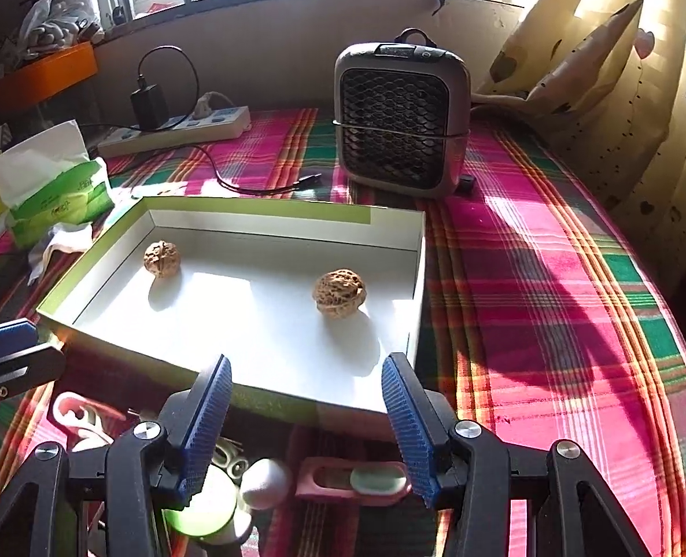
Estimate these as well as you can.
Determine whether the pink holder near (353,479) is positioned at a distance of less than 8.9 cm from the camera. no
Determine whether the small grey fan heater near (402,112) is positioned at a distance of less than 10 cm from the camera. no
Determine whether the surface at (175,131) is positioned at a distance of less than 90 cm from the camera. yes
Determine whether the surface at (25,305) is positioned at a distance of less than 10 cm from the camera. no
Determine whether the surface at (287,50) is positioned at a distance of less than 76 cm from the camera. yes
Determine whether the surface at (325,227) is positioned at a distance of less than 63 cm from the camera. yes
